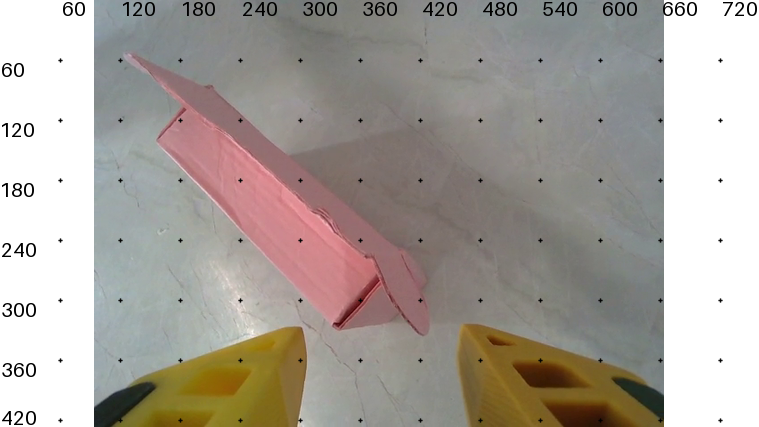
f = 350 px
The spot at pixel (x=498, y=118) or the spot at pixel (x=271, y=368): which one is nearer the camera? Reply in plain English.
Comparing the spot at pixel (x=498, y=118) with the spot at pixel (x=271, y=368), the nearer to the camera is the spot at pixel (x=271, y=368).
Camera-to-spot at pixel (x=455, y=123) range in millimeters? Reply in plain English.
The camera is separated from the spot at pixel (x=455, y=123) by 267 millimetres.
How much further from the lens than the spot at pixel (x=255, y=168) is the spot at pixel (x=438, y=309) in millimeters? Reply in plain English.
In this image, the spot at pixel (x=438, y=309) is behind the spot at pixel (x=255, y=168) by roughly 61 millimetres.
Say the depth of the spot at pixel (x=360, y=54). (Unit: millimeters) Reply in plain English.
Measured from the camera, the spot at pixel (x=360, y=54) is 303 millimetres away.
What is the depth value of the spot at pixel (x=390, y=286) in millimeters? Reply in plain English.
Relative to the camera, the spot at pixel (x=390, y=286) sits at a depth of 115 millimetres.
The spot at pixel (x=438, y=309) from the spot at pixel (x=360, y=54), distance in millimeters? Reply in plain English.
Going straight from the spot at pixel (x=438, y=309) to the spot at pixel (x=360, y=54) covers 221 millimetres.
